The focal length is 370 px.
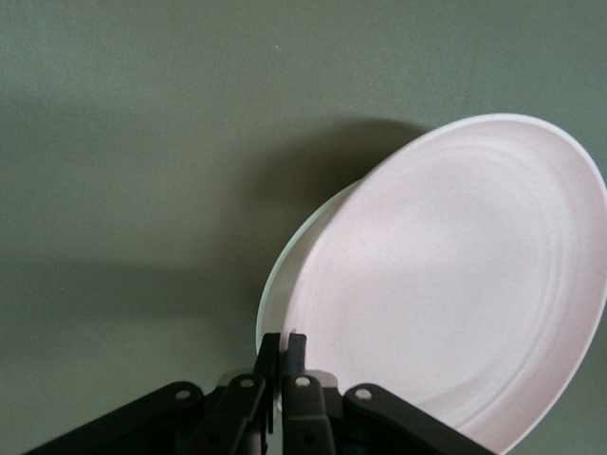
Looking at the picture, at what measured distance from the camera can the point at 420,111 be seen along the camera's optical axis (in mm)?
204

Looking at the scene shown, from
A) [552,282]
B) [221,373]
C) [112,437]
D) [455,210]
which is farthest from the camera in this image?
[221,373]

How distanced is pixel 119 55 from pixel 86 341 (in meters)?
0.154

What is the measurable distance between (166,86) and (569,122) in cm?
23.3

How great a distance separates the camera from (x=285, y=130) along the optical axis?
7.61 inches

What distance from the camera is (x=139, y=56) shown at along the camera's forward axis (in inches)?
6.74

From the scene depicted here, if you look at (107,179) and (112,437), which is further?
(107,179)

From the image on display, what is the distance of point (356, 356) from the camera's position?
0.193m

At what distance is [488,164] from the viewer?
17.1 centimetres

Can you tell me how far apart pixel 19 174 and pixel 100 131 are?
44 millimetres

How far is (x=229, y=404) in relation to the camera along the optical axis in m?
0.104

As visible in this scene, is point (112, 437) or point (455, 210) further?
point (455, 210)

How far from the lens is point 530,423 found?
20.5 centimetres

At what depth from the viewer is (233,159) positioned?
0.633ft

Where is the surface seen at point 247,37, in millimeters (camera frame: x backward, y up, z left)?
(-177, 94, 29)

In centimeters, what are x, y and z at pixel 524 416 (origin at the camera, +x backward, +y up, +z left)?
(-20.7, -10.5, -12.4)

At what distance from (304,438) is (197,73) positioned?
16.4 cm

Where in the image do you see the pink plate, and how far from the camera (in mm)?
[456,283], 198 mm
